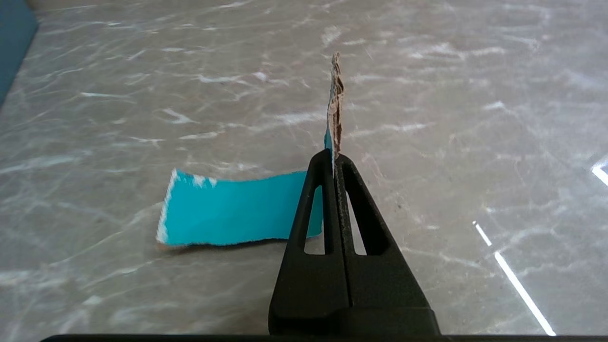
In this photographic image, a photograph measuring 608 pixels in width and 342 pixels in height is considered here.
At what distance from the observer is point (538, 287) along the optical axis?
124 mm

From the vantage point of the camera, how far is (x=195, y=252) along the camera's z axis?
0.427 ft

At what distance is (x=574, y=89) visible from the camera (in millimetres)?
211

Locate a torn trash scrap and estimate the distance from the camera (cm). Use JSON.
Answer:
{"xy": [228, 208], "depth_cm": 14.3}

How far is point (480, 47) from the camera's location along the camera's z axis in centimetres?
24.6

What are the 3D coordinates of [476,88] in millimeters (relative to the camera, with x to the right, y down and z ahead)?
(119, -60, 210)

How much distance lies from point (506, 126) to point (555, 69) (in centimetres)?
9.2

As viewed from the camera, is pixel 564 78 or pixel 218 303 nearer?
pixel 218 303

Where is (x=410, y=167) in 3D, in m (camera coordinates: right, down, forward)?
(0.057, -0.004, 0.163)

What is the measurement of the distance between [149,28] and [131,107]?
0.108 m

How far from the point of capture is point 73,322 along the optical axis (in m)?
0.111

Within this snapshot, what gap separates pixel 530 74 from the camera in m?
0.222

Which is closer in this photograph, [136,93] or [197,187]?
[197,187]

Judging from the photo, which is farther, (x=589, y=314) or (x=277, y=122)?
(x=277, y=122)

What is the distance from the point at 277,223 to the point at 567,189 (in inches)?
5.87

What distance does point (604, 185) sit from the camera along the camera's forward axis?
0.518 ft

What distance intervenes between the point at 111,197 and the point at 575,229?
21.8cm

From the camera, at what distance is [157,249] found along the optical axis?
0.428 feet
